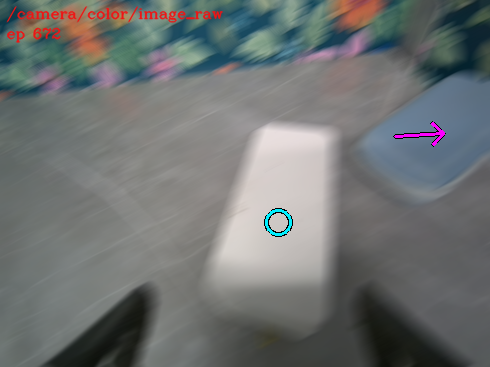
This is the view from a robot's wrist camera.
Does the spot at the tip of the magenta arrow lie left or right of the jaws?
right
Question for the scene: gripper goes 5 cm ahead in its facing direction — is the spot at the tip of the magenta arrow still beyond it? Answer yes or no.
Yes
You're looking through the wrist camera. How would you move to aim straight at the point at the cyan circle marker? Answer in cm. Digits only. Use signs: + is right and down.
(2.0, -0.3)
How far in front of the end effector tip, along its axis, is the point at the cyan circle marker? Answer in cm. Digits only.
4.4
